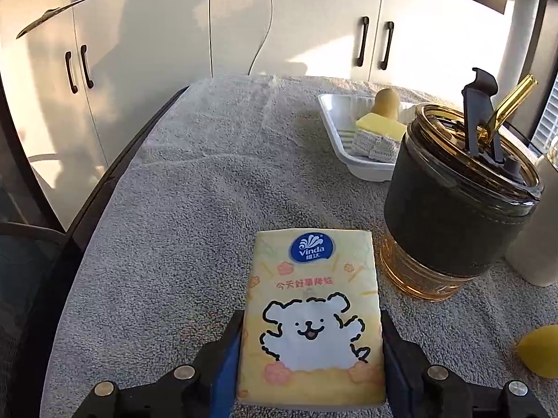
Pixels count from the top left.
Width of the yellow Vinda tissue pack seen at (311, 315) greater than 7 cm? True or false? false
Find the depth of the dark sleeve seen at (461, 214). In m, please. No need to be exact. 0.12 m
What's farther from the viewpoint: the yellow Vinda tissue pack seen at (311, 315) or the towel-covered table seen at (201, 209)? the towel-covered table
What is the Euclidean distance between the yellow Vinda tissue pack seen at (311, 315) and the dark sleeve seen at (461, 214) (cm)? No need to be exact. 8 cm
